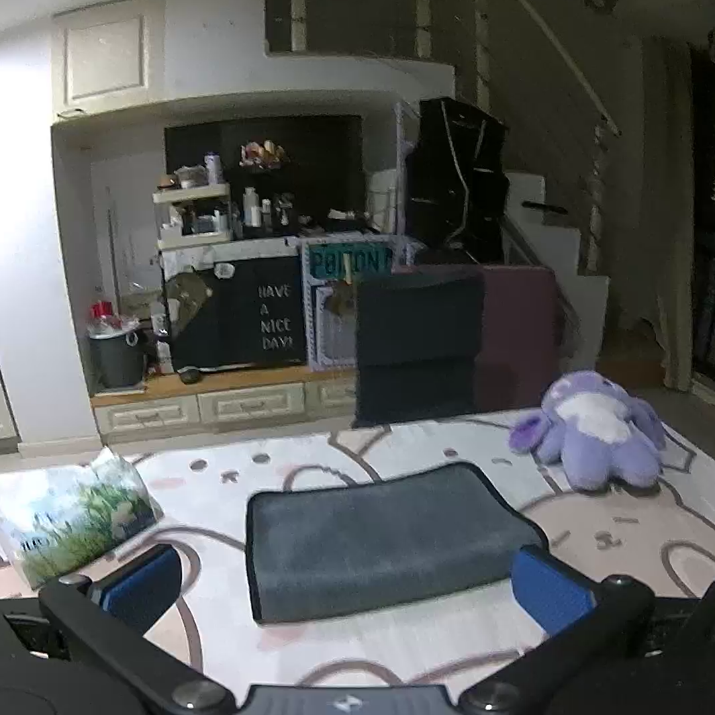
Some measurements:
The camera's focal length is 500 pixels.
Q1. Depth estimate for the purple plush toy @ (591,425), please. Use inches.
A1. 24.5 inches

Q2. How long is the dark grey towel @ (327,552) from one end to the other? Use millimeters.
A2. 303 millimeters

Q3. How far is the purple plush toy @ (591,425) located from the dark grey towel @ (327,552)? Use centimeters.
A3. 39.4 centimeters

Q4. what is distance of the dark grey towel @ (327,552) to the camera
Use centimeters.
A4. 50.6 centimeters

